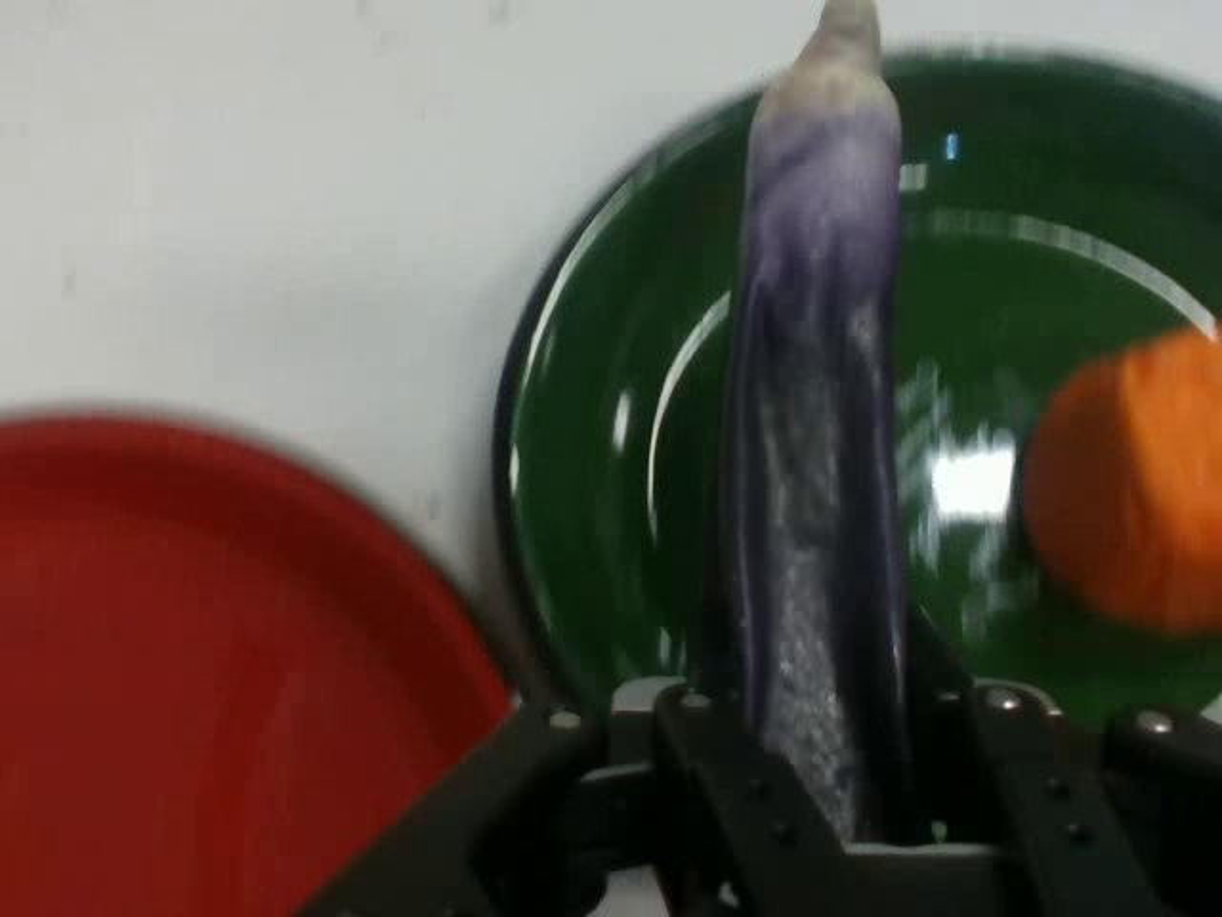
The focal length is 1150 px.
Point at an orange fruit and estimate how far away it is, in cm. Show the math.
Pixel: (1127, 480)
Edges: (1121, 352), (1121, 619)
Size in pixels = 619 − 352 = 267 px
True size ≈ 6.0 cm
Depth = focal length × true size ÷ size in pixels = 1150 × 6.0 ÷ 267 = 25.8 cm
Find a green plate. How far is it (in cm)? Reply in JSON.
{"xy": [611, 461], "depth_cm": 28.8}
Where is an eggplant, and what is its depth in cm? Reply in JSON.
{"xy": [820, 440], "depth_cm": 17.1}
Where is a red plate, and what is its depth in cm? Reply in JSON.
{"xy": [189, 667], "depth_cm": 28.2}
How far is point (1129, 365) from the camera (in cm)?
24.9
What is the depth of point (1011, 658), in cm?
27.3
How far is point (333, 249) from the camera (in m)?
0.33
